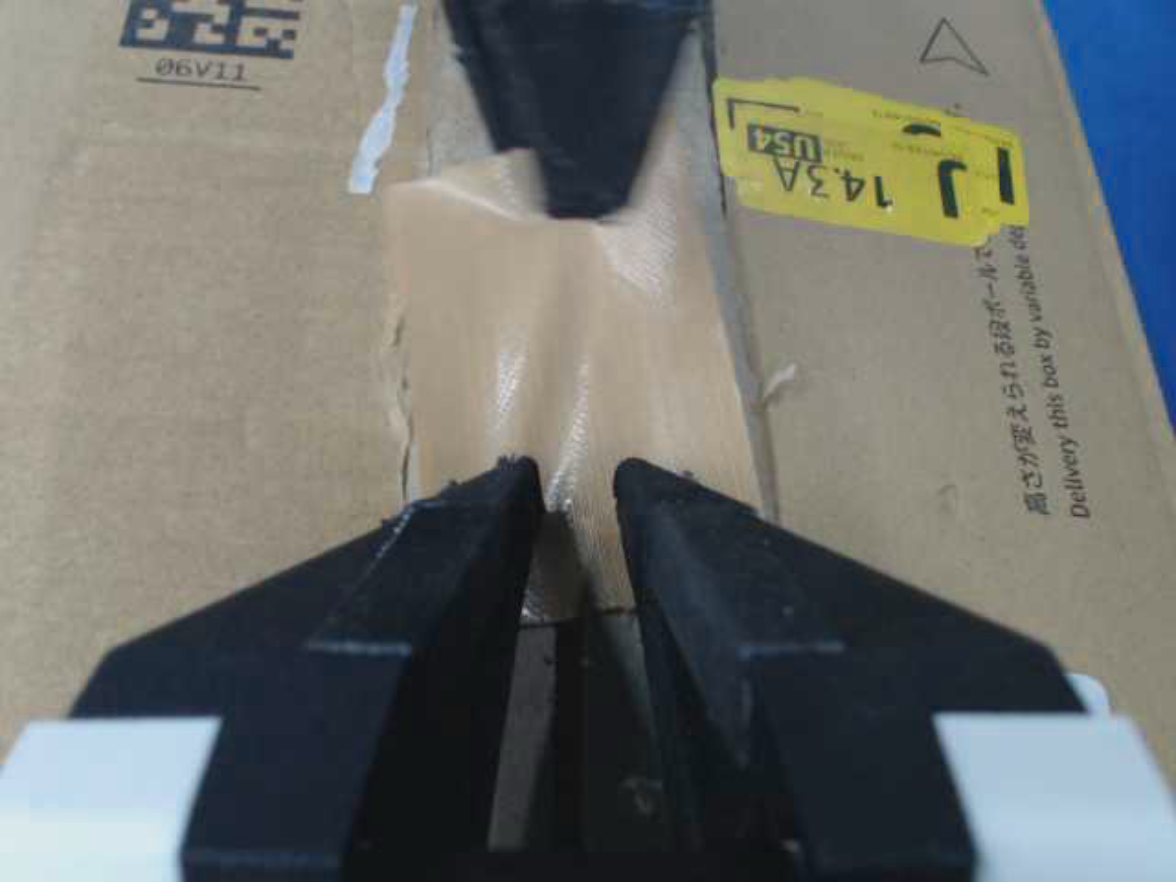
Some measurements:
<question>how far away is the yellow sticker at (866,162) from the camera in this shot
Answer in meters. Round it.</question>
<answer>That's 0.22 meters.</answer>
